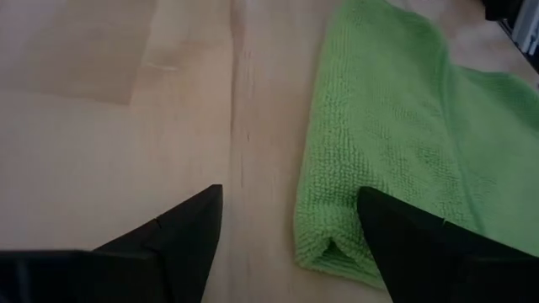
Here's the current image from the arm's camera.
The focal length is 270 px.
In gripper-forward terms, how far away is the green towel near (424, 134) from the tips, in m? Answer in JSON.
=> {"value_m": 0.050}
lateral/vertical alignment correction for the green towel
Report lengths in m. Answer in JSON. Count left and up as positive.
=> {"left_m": -0.075, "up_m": 0.014}
